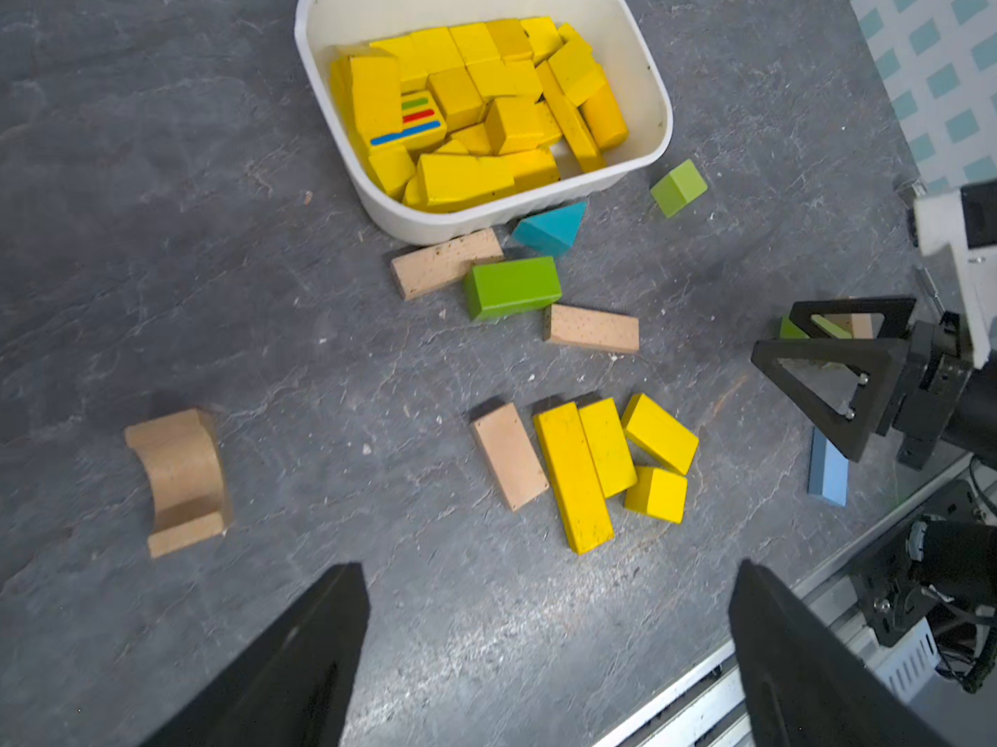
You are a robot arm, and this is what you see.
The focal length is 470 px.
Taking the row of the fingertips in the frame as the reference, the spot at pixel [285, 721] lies below it.
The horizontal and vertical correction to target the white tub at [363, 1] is 0.115 metres left and 0.128 metres up.
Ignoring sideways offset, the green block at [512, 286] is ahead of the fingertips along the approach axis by 0.230 metres.
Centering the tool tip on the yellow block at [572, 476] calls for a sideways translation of 0.020 metres right.
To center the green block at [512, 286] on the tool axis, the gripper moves 0.021 metres left and 0.030 metres down.
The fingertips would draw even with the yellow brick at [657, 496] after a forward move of 0.177 metres.
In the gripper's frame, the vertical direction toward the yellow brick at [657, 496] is down.
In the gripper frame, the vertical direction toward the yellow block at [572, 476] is down.
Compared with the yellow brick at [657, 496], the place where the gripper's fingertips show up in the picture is lower.
